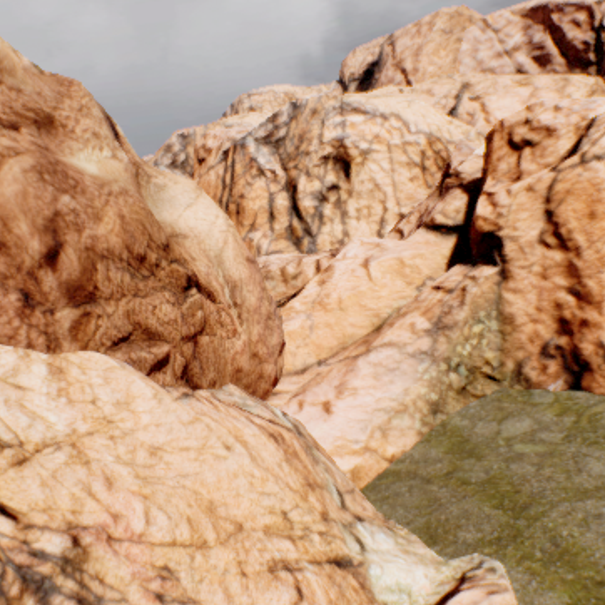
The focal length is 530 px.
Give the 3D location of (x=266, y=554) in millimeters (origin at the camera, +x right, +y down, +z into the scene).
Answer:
(-553, 3745, 8039)

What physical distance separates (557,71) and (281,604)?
81.2m

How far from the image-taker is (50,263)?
935 cm

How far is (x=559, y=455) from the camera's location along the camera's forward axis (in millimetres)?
12441

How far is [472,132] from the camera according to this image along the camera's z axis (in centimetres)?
3407

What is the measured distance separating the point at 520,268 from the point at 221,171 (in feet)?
89.4

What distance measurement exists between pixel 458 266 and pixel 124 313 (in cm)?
1261

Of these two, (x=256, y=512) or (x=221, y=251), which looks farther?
(x=221, y=251)

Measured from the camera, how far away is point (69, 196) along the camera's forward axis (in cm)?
1029

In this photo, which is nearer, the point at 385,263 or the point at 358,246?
the point at 385,263

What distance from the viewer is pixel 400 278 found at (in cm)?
2072

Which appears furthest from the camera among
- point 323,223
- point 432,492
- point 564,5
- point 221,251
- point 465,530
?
point 564,5

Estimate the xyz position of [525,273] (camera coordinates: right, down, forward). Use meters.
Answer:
(6.84, -0.92, 16.80)

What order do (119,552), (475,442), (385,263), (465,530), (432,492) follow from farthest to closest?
(385,263) > (475,442) > (432,492) > (465,530) > (119,552)

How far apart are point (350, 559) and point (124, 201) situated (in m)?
8.91

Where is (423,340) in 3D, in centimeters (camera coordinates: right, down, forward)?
(373, 115, 1682)

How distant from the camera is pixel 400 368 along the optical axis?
16618 mm

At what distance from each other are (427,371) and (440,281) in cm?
413

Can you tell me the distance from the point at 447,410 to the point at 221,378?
6.96 m

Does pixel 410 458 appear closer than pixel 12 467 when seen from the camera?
No

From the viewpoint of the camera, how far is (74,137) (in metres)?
11.9

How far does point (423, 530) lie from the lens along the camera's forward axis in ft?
36.5

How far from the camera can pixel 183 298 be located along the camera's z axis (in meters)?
12.6
